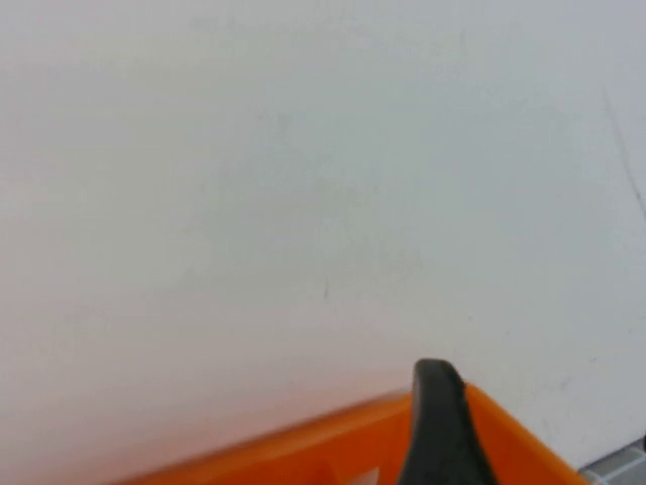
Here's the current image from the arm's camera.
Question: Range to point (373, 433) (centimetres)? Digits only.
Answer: 25.8

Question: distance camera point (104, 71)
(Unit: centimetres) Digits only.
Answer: 16.6

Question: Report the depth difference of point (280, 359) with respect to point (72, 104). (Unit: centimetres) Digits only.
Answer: 7.2

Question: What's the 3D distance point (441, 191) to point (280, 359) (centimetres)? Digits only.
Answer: 9.1

